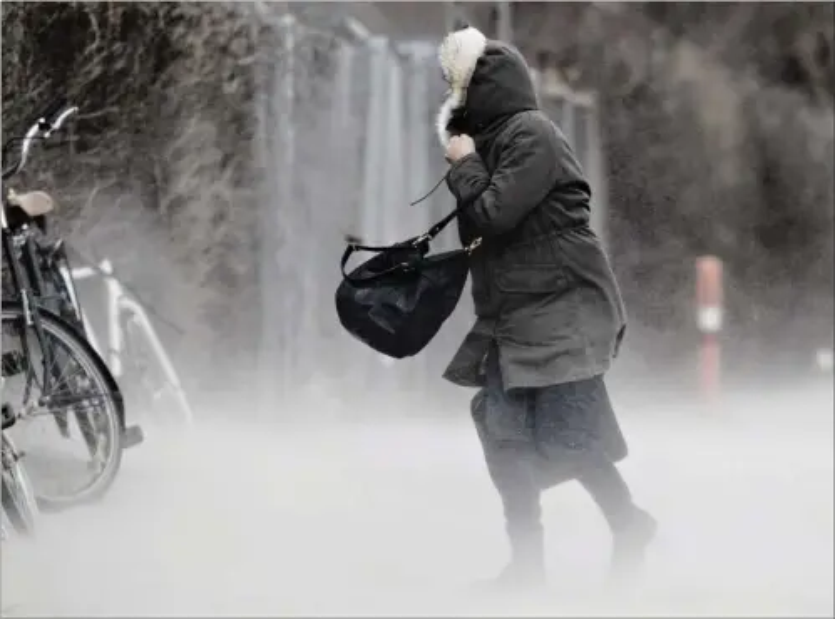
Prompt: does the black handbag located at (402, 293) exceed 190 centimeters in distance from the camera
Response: yes

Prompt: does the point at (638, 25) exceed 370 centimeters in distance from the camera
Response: yes

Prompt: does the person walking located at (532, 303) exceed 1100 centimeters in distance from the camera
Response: no

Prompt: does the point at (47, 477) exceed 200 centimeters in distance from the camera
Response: yes

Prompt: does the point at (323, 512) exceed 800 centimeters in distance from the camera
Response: no

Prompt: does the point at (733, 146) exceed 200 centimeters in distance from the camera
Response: yes

